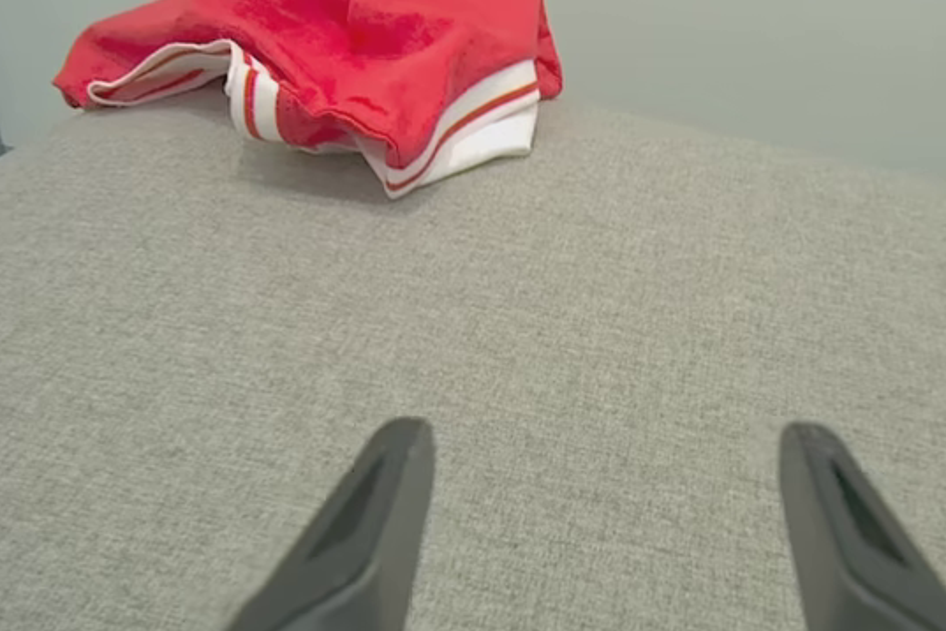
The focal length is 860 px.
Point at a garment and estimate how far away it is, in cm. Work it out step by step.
Pixel: (286, 22)
Edges: (161, 0), (536, 105)
Apparent size = √((536 − 161)² + (105 − 0)²) = 389 px
Real size ≈ 17.1 cm
Distance = focal length × real size ÷ apparent size = 860 × 17.1 ÷ 389 = 37.8 cm
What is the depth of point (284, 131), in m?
0.30
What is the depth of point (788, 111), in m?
0.70
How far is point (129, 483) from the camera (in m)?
0.21
